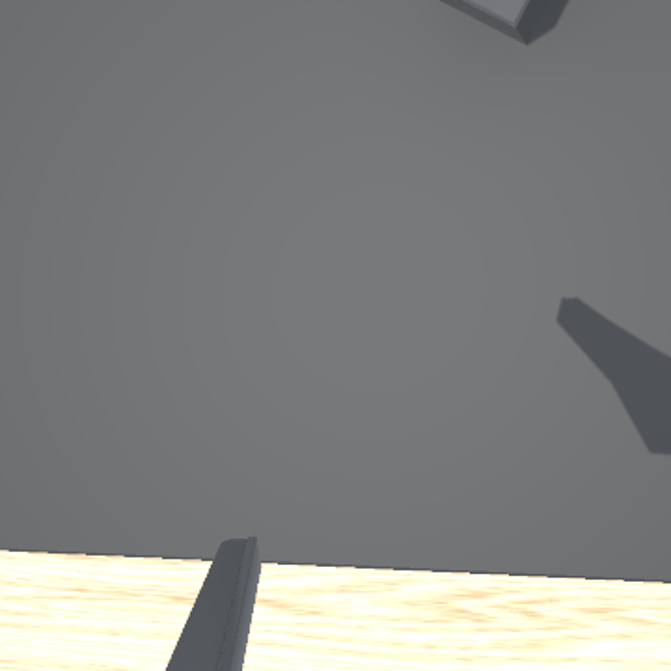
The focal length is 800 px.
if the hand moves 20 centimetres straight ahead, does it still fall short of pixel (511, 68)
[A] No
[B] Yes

[A]

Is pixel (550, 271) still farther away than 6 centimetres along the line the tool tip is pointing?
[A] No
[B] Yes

[B]

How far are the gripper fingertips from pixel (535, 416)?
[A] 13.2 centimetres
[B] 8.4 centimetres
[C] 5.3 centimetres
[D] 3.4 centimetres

[A]

